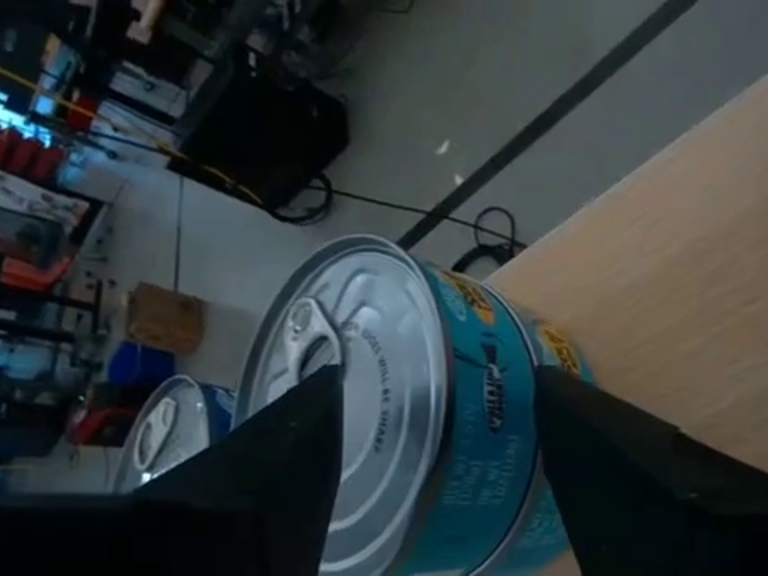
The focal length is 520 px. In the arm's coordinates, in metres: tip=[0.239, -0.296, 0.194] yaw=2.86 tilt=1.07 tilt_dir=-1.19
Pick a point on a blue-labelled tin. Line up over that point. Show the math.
Blue-labelled tin: pixel (376, 312)
Going straight down, the gripper lands at: (443, 379)
Offset right in the picture ≈ -0.014 m
Offset up in the picture ≈ 0.017 m
Picture right, in the arm's axes = (cos(yaw), sin(yaw)) = (cos(2.86), sin(2.86)) = (-0.961, 0.278)
Picture up, in the arm's axes = (-sin(yaw), cos(yaw)) = (-0.278, -0.961)
Move = offset right × picture right + offset up × picture up = -0.014 × (-0.961, 0.278) + 0.017 × (-0.278, -0.961) = (0.009, -0.020) m
New position = tip + move = (0.239, -0.296) + (0.009, -0.020) = (0.248, -0.316) m
Length of the move = √(0.009² + (-0.020)²) = 0.022 m
Lined up before the move (within 0.02 m)? 0.022 ≥ 0.02, so no
